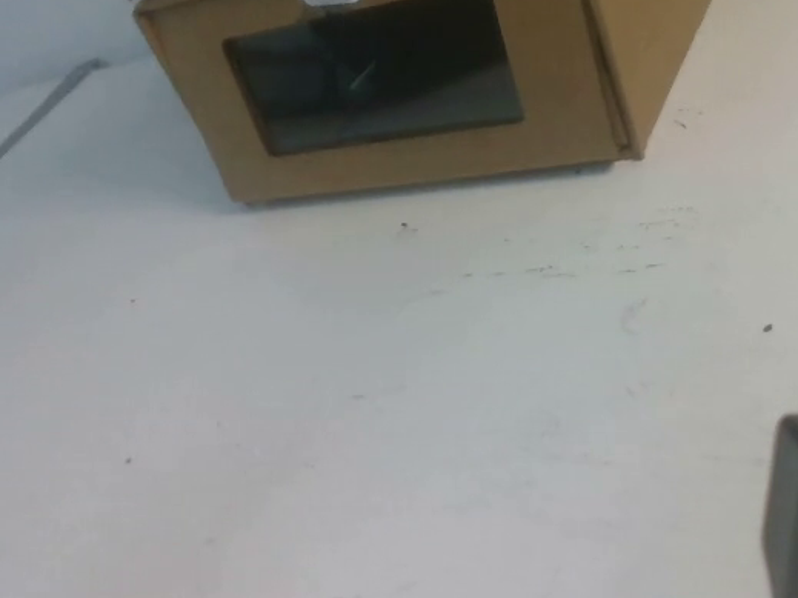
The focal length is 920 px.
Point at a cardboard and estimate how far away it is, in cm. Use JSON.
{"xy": [600, 5], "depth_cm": 45.0}
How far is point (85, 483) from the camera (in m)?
0.447
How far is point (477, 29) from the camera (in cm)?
48.0
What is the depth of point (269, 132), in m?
0.579
